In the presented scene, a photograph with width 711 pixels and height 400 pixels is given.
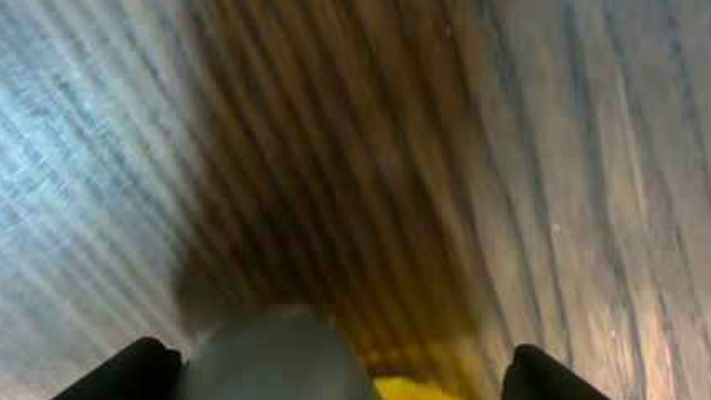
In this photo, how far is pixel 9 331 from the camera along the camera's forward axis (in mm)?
100

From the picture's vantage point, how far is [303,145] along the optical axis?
0.08 m

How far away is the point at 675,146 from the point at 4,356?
12.8cm

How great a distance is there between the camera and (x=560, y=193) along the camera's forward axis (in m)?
0.09

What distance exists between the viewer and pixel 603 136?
0.285 feet

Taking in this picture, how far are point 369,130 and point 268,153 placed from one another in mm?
16

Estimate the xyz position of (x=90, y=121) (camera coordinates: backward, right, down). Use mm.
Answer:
(-78, -39, -12)

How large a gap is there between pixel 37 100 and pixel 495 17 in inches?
2.62

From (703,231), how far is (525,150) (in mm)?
41

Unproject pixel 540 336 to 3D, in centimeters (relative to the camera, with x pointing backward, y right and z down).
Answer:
(-11.2, 3.8, 2.8)

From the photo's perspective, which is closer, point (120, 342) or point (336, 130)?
point (336, 130)

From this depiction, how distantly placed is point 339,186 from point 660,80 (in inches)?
2.04

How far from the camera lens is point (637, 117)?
3.37 inches

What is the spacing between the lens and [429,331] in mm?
109

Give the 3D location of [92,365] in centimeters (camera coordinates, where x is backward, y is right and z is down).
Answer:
(-10.7, -5.3, 3.3)

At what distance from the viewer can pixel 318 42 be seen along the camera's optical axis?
75 mm

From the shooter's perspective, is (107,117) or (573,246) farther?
(573,246)

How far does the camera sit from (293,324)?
0.09 metres

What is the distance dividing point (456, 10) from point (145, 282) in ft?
0.23

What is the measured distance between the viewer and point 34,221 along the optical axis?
8.7cm

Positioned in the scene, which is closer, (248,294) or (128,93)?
(128,93)
